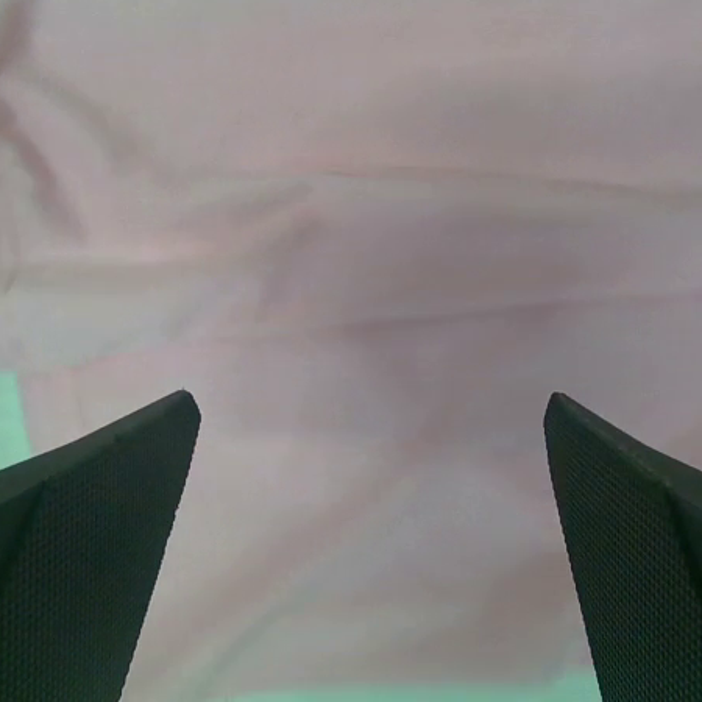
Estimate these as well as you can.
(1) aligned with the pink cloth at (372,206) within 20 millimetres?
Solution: no
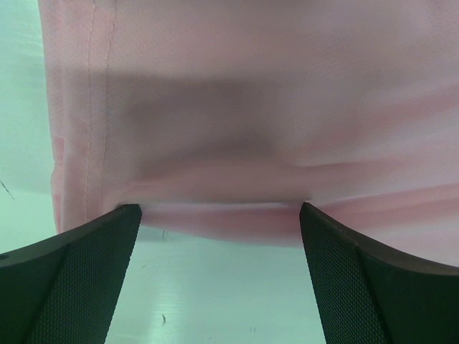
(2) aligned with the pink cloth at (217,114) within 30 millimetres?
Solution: no
